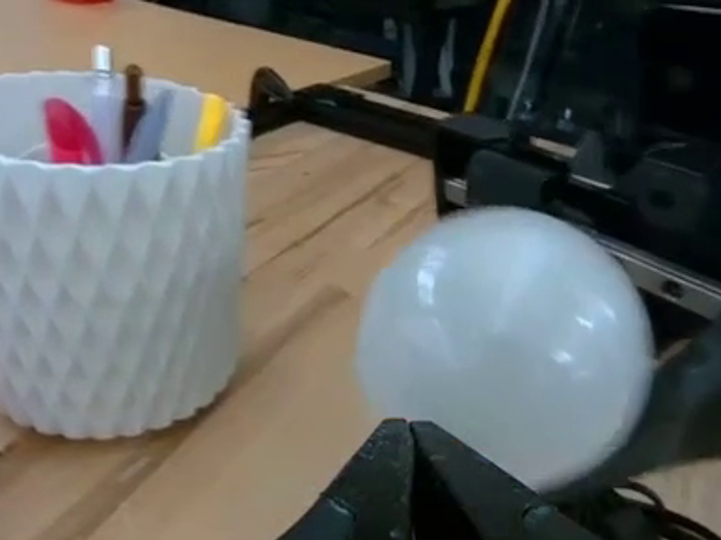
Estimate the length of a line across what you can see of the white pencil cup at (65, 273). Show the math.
Real size: about 15.4 cm
Edges: (62, 434), (69, 71)
Size in the image = sqrt((69 - 62)^2 + (434 - 71)^2) = 363 px
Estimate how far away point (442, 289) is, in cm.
13.8
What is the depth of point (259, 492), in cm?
24.7
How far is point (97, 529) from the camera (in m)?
0.223
